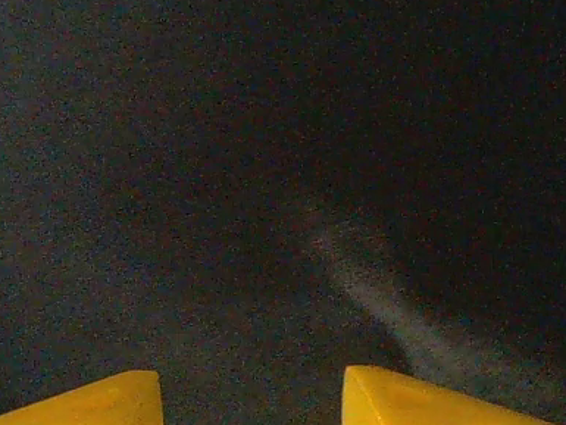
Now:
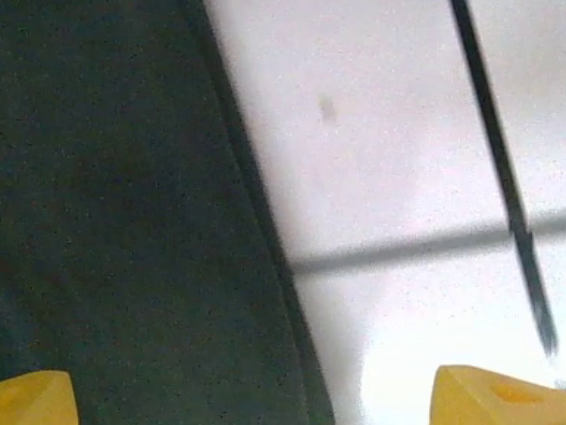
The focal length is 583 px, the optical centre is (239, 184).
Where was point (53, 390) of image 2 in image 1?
on the gripper
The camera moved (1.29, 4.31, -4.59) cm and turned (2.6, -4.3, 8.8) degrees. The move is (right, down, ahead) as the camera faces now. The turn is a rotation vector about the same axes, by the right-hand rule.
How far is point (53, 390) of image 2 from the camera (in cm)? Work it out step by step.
Match in image 1: it moves with the camera, so can't triangulate
Depth by eye: about 8.4 cm
